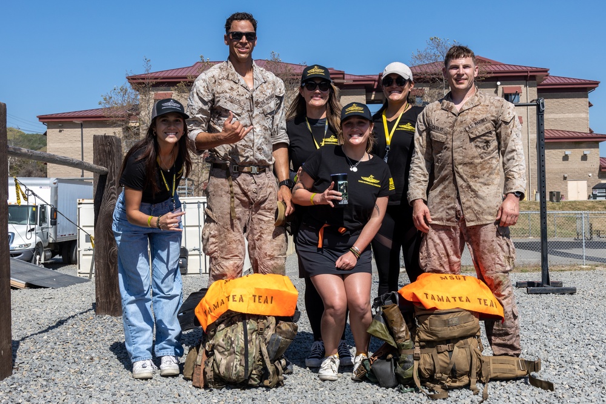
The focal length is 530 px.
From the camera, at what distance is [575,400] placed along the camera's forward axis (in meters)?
3.60

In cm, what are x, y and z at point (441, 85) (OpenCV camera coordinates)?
(897, -757, 3462)

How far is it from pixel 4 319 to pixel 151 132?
1.79 m

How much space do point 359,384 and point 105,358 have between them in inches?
88.5

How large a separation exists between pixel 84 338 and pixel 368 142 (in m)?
3.37

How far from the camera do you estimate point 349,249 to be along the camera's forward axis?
14.1ft

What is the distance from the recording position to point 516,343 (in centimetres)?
411

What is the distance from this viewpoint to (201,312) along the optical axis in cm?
408

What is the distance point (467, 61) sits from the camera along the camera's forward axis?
4156 mm

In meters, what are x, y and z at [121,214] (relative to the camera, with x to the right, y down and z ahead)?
(-1.44, 0.10, 4.25)

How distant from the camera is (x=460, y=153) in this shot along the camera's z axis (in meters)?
4.15

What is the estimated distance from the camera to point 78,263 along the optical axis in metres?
15.1

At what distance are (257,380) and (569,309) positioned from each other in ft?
16.9

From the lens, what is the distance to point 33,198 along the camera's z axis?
17.0 metres

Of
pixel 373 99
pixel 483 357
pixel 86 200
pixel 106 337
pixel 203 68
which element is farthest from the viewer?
pixel 373 99

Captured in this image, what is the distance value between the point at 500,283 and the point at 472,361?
0.67 m

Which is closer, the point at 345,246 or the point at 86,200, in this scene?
the point at 345,246

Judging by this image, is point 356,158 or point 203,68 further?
point 203,68

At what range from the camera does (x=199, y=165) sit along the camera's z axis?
31.4 m

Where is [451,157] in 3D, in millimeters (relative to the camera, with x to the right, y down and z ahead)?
(1159, -351, 4184)

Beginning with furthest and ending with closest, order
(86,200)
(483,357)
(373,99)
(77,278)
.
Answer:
(373,99)
(86,200)
(77,278)
(483,357)

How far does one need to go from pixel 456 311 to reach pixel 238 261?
174 centimetres
